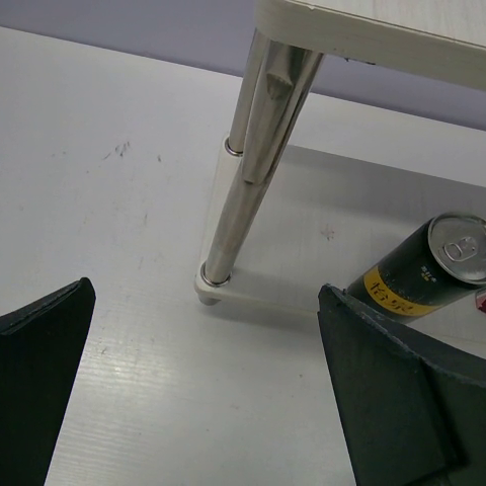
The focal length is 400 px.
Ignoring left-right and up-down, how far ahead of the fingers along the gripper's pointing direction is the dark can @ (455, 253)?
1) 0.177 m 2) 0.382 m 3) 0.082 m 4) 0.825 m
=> 3
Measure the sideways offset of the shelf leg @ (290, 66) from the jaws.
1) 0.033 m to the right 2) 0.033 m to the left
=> 1
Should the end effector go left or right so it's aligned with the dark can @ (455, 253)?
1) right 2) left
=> 1
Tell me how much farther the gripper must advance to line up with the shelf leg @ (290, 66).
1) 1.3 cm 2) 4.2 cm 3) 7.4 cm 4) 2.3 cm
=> 3
